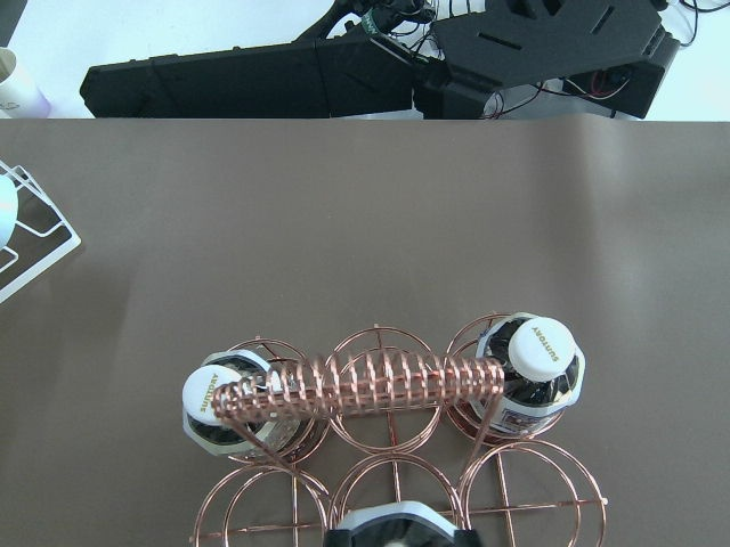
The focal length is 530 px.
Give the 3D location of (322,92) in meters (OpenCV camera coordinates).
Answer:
(-0.053, -0.223, 0.644)

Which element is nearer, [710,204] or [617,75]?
[710,204]

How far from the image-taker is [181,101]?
0.640 m

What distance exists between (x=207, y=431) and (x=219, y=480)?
7.27 inches

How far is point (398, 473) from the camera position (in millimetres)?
450

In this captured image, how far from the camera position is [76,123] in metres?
0.631

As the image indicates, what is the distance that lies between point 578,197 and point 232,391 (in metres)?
0.465

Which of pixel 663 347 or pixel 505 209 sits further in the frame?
pixel 505 209

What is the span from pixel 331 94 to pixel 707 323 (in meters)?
0.471

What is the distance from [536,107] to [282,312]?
42.1cm

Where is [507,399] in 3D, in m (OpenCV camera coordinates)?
(0.078, 0.068, 0.294)

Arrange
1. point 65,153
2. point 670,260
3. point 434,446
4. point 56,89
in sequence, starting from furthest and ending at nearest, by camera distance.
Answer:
1. point 56,89
2. point 65,153
3. point 670,260
4. point 434,446

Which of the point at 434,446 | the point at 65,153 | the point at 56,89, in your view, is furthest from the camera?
the point at 56,89

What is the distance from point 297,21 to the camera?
76.3cm

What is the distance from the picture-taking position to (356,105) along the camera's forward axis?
663mm

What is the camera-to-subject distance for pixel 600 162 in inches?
21.71

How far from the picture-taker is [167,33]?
0.774m

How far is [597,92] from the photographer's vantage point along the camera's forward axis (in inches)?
25.94

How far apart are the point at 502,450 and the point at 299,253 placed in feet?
0.872

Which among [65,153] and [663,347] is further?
[65,153]

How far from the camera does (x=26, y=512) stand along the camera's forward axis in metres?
0.462

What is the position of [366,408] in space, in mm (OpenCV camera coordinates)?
(0, 42, 167)

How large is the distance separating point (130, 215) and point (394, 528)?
0.485 metres
